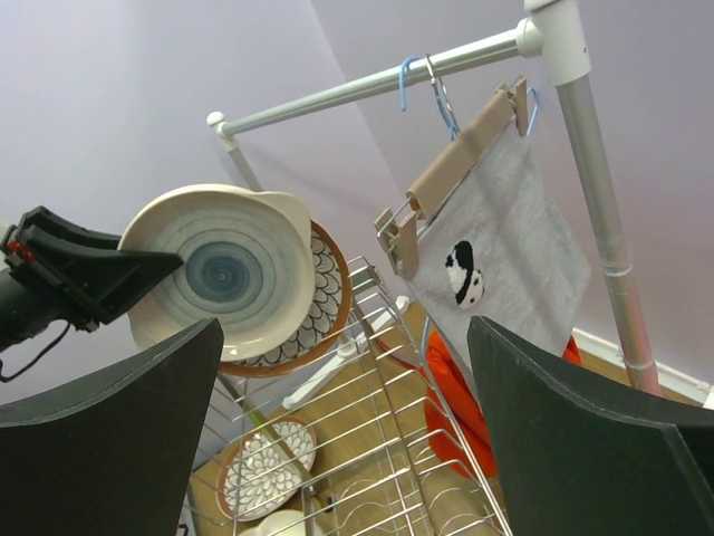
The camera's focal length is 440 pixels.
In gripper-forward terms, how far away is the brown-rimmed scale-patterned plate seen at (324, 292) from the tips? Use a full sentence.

Moving straight along its axis, the tool tip reaches the level of the brown-rimmed scale-patterned plate seen at (324, 292) after 22.5 cm.

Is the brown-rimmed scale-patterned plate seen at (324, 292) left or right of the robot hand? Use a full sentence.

In the photo, the brown-rimmed scale-patterned plate seen at (324, 292) is found to the left of the gripper.

